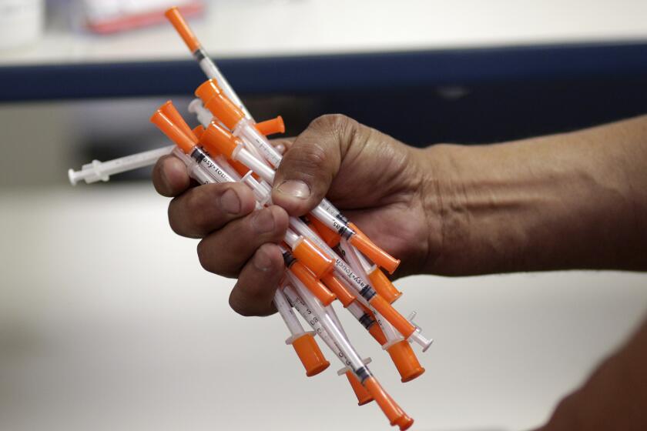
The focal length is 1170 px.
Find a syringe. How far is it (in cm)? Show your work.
Position in the image: (146, 158)
Endpoints: (69, 178), (282, 122)
Size in pixels = sqrt((282 - 69)^2 + (178 - 122)^2) = 220 px
Physical size: about 11.3 cm
Distance from the camera = focal length * physical size / size in pixels = 1170 * 11.3 / 220 = 60.1 cm
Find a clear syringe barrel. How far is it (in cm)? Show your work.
Position in the image: (331, 329)
Endpoints: (289, 272), (367, 378)
Size in pixels = sqrt((367 - 289)^2 + (378 - 272)^2) = 132 px
Physical size: about 6.5 cm
Distance from the camera = focal length * physical size / size in pixels = 1170 * 6.5 / 132 = 57.6 cm
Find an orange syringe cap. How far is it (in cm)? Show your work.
Position in the image: (373, 251)
Endpoints: (348, 225), (395, 269)
Size in pixels = sqrt((395 - 348)^2 + (269 - 225)^2) = 64 px
Physical size: about 3.2 cm
Distance from the camera = focal length * physical size / size in pixels = 1170 * 3.2 / 64 = 58.5 cm
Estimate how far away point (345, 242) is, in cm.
59.3
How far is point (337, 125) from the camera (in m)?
0.630
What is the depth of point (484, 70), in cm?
74.2
